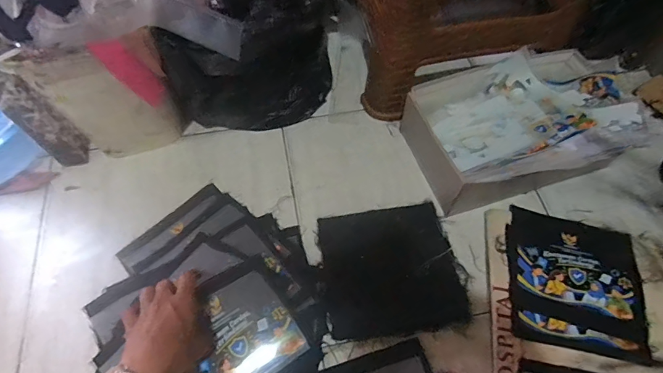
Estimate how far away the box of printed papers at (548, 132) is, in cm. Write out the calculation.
Edges: (412, 155), (649, 75)
Real size ≈ 41.1 cm
Apparent size = √((649 − 412)² + (155 − 75)²) = 250 px
Focal length ≈ 410 px
Distance from the camera = focal length × real size ÷ apparent size = 410 × 41.1 ÷ 250 = 67.4 cm
